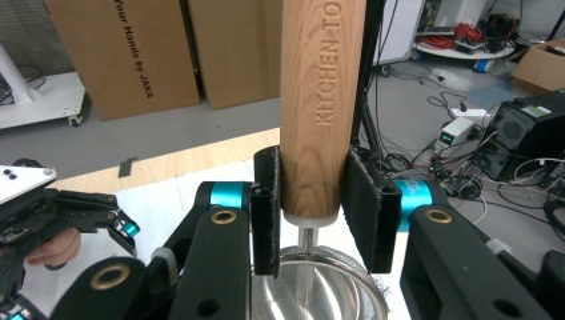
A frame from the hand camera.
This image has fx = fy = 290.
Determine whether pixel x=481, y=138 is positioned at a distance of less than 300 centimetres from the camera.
Yes
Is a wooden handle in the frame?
Yes
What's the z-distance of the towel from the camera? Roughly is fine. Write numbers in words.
Towel not visible
